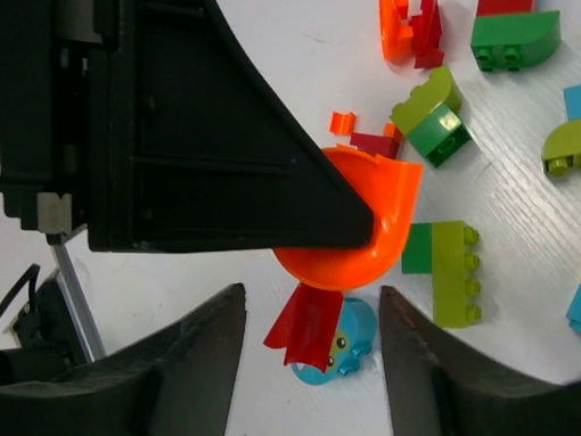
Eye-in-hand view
**Should the camera swing right or left to bring the lime-and-green brick near (456, 288) toward the centre of the view?**
right

**Going by the picture, should the lime-and-green brick near (456, 288) be shifted left or right to make it more off-centre?**
right

